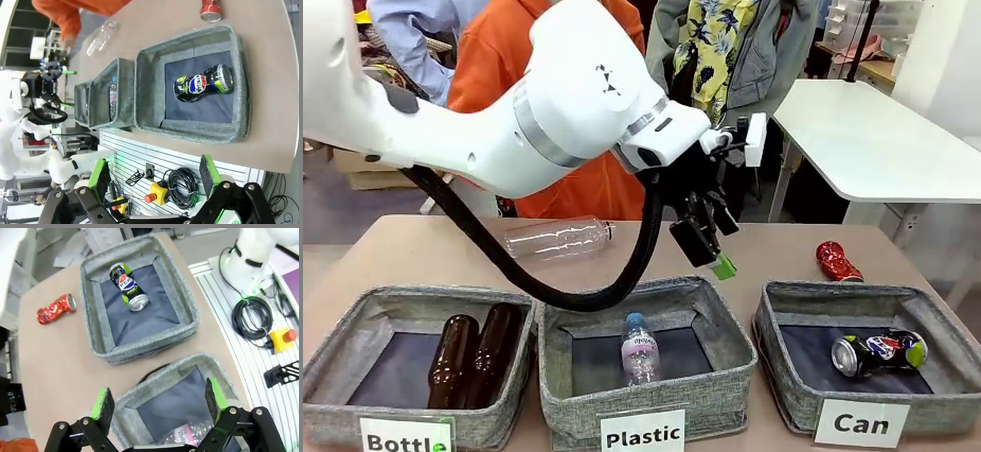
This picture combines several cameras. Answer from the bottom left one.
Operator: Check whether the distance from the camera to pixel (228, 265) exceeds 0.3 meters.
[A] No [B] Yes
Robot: B
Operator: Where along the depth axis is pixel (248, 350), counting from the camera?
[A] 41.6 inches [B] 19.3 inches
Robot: B
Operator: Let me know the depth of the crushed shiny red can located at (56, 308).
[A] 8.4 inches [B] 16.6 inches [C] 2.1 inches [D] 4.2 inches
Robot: B
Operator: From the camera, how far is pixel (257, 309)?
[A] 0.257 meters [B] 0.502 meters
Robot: B
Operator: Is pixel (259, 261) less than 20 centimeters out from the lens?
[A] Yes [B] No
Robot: B
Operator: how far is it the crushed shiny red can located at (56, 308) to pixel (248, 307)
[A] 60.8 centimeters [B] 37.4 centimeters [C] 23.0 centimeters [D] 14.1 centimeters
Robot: A
